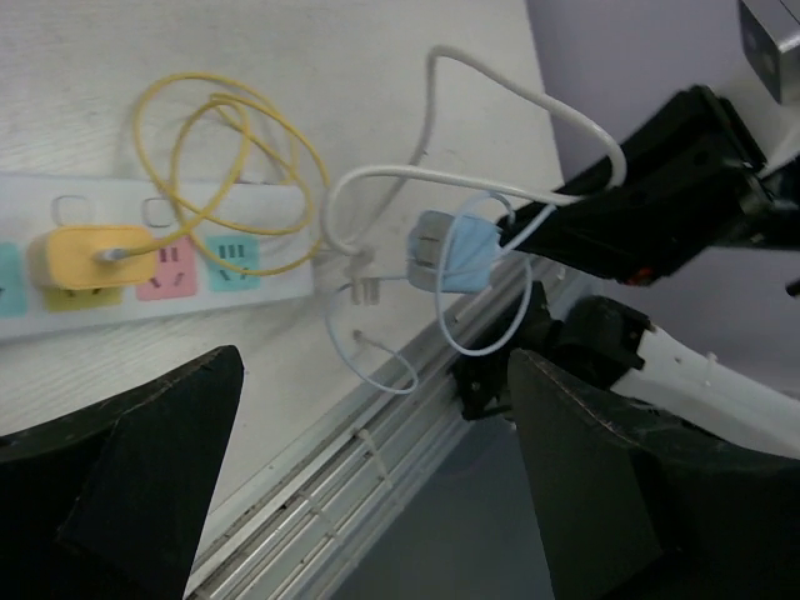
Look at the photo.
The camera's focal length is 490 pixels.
Set the gripper width for the yellow plug at pixel (x=65, y=261): how wide is it? No need to be exact. Reply in plain English.
Looks like 28 millimeters.

Which is the more faraway one, the light-blue plug at pixel (x=476, y=238) or the yellow plug at pixel (x=65, y=261)? Reply in plain English.
Probably the light-blue plug.

Work out how far the yellow plug at pixel (x=65, y=261) is from the light-blue plug at pixel (x=476, y=238). No need to be exact. Reply in plain English.
I'd say 194 millimeters.

